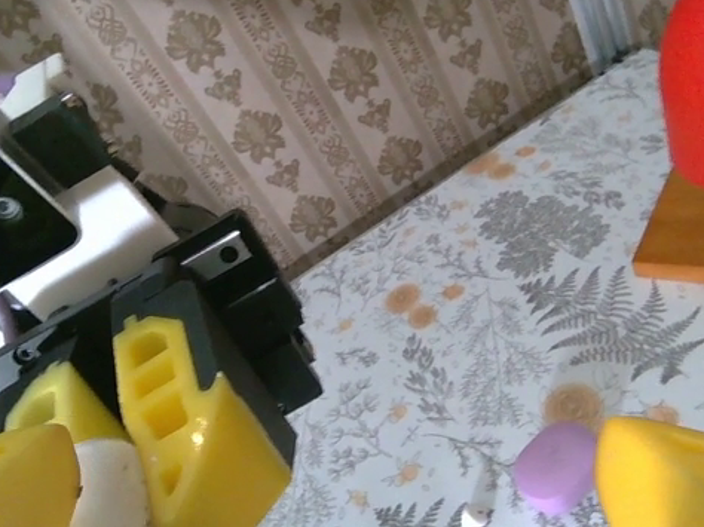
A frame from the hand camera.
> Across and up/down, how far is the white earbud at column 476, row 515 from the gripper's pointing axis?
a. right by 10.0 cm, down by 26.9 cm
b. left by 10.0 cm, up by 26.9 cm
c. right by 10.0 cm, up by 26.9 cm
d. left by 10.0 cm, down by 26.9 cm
a. right by 10.0 cm, down by 26.9 cm
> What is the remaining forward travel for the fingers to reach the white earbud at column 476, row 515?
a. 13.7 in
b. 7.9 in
b. 7.9 in
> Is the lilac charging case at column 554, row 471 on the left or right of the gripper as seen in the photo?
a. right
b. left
a. right
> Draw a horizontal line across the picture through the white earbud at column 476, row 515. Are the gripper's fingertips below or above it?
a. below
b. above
b. above
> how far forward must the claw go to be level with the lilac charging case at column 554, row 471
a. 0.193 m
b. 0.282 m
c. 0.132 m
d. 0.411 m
a. 0.193 m
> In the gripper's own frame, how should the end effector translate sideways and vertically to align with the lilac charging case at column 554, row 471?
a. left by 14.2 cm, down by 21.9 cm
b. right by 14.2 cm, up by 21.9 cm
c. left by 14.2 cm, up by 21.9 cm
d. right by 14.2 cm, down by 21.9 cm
d. right by 14.2 cm, down by 21.9 cm
